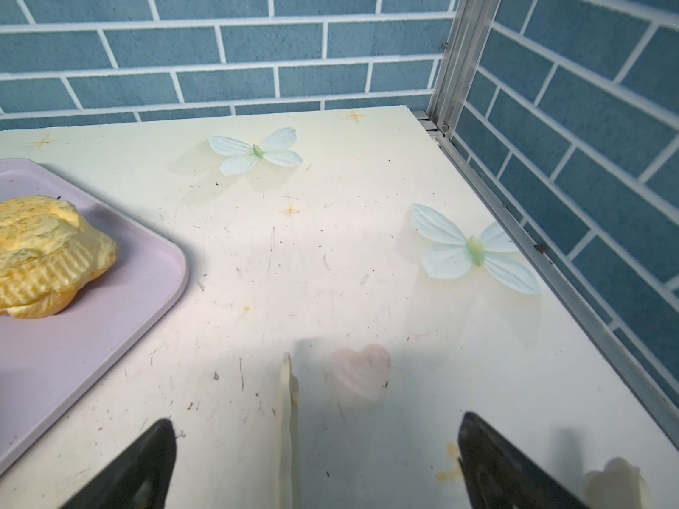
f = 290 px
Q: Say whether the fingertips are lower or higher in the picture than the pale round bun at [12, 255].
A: In the picture, the fingertips appear lower than the pale round bun at [12, 255].
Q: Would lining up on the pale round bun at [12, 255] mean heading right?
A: no
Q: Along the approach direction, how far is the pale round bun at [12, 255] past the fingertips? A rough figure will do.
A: Looks like 0.08 meters.
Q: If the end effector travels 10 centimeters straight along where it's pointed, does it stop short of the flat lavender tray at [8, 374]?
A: no
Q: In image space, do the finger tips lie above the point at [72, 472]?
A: Yes.
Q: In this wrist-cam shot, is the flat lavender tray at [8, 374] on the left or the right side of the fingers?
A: I'd say left.
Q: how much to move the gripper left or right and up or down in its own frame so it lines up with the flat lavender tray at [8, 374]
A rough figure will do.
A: The gripper should go 0.17 meters left and 0.04 meters down.
